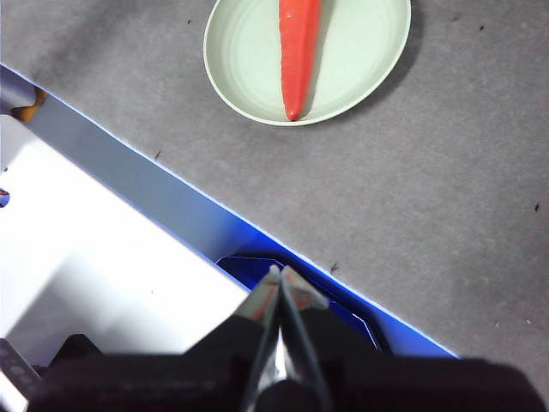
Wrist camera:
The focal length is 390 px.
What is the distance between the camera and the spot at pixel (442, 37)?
35.1 centimeters.
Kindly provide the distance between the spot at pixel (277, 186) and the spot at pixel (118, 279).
18.8 centimeters.
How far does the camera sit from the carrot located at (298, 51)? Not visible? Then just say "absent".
35.9 centimeters.
